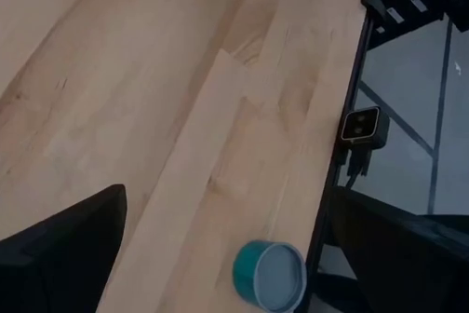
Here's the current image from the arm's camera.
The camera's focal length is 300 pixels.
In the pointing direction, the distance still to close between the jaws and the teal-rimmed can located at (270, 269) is 0.130 m.
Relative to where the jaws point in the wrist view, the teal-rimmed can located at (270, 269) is 0.148 m down.
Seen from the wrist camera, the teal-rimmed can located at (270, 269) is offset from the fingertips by 0.051 m right.
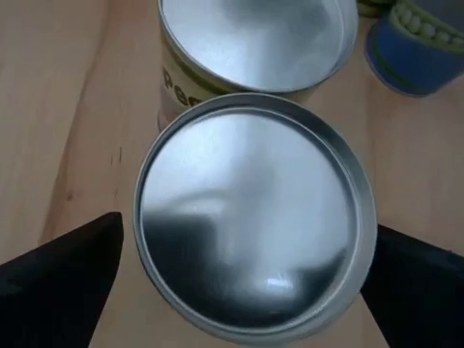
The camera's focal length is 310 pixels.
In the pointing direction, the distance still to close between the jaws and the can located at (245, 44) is 0.011 m.
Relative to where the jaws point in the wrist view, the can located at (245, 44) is 0.061 m up.
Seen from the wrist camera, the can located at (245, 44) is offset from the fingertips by 0.001 m right.
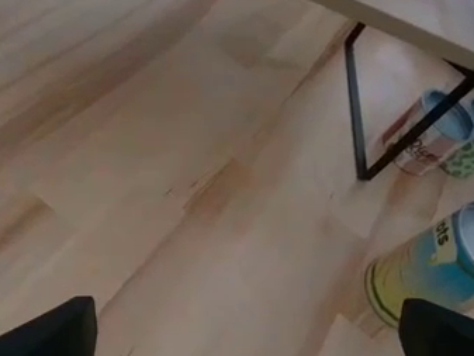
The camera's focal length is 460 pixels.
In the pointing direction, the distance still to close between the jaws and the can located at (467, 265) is 0.172 m.
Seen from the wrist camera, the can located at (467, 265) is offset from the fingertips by 0.151 m right.
